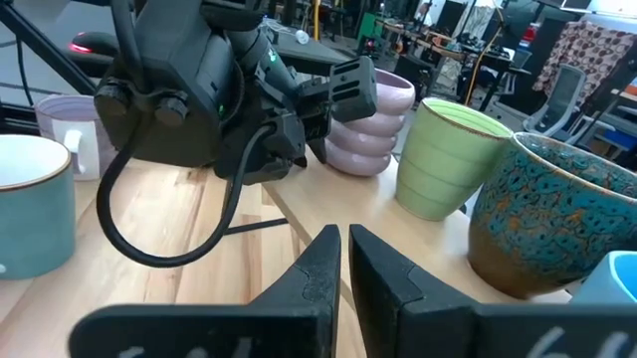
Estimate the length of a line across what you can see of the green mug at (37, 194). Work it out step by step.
Physical span ~ 14.0 cm
Edge pixels: (37, 137), (37, 274)
Span in the image = 274 - 137 = 137 px
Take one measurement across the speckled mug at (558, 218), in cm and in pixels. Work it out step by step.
Physical span ~ 12.9 cm
Edge pixels: (528, 296), (585, 152)
Span in the image = sqrt((585 - 528)**2 + (296 - 152)**2) = 155 px
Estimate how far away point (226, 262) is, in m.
0.406
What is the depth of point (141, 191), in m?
0.477
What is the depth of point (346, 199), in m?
0.323
